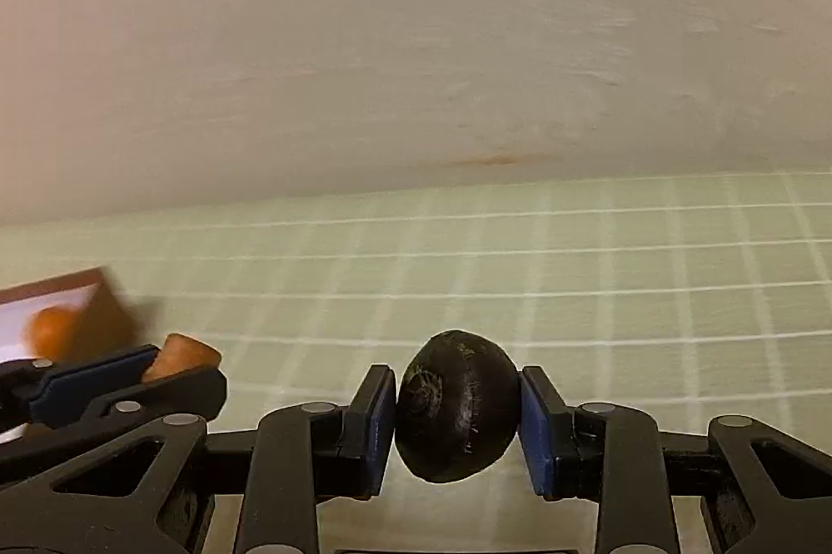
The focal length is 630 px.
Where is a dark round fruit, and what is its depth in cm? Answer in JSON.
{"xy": [459, 398], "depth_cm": 12.7}
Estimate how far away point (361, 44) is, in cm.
39.5
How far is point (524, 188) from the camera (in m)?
0.39
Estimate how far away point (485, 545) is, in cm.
20.3
